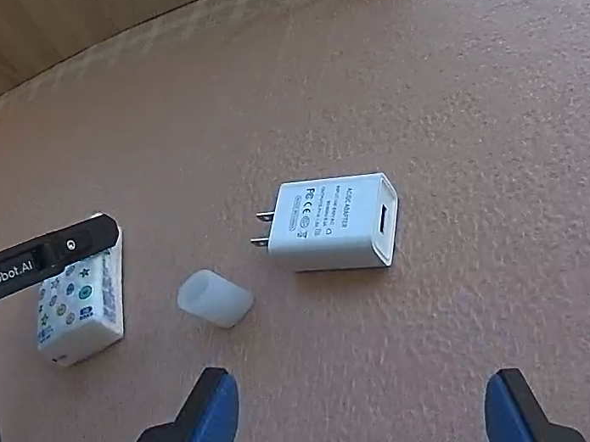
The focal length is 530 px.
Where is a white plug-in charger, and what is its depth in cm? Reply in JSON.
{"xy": [335, 223], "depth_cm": 20.5}
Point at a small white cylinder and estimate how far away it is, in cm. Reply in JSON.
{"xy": [208, 296], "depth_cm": 21.3}
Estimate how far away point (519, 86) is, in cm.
22.5
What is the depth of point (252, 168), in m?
0.271
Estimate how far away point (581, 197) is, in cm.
19.2
